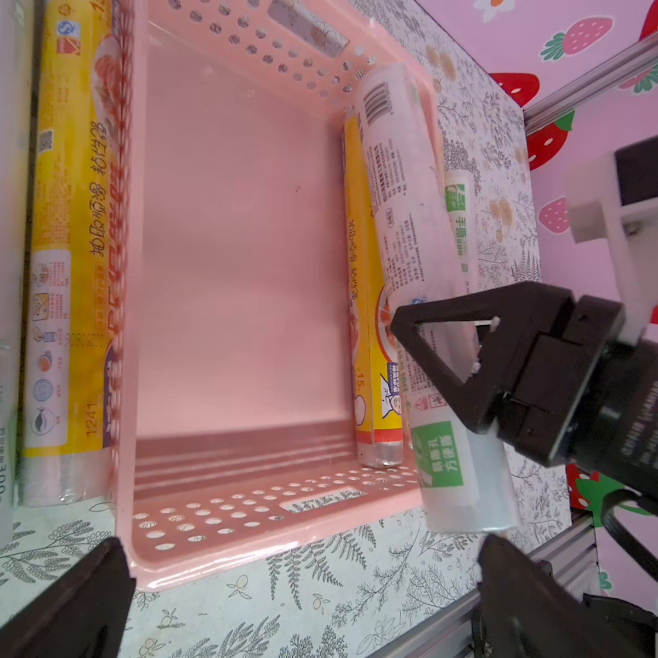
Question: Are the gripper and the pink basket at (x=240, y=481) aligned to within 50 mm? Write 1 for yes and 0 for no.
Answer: 0

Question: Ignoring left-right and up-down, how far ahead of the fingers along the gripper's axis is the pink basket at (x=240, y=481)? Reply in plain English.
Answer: 130 mm from the fingertips.

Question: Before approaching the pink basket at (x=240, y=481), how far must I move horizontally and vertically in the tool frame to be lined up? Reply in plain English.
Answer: Shift 50 mm to the left and 116 mm down.

